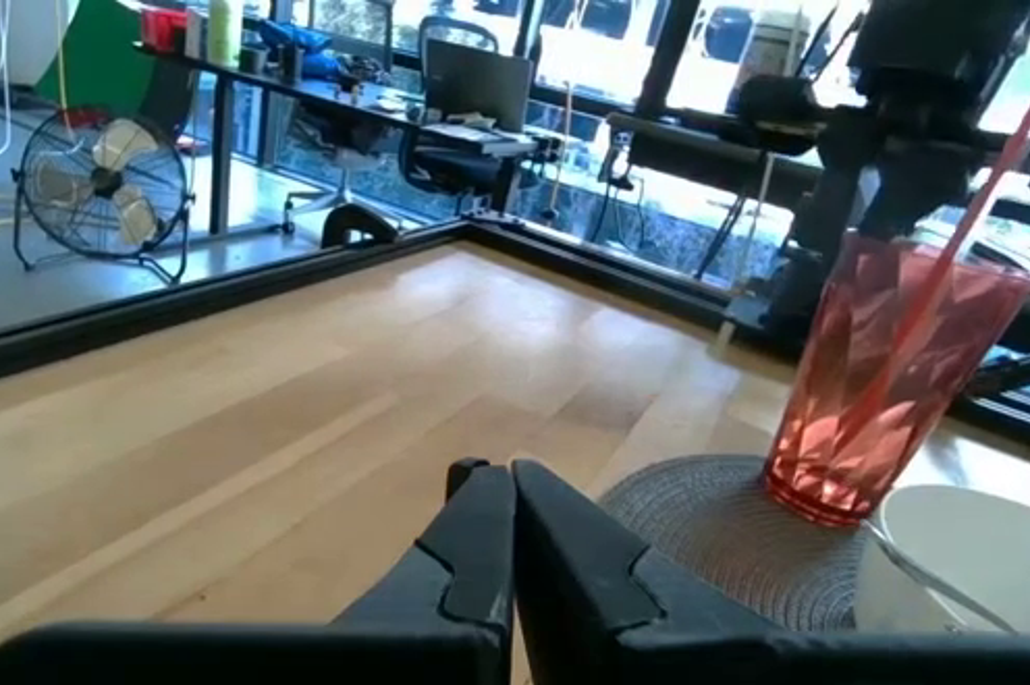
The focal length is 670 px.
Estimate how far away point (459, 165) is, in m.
2.61
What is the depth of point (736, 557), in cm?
35.1
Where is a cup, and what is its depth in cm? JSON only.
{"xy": [883, 376], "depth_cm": 35.6}
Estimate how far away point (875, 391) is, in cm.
35.9
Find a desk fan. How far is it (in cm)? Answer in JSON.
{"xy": [102, 185], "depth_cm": 276.3}
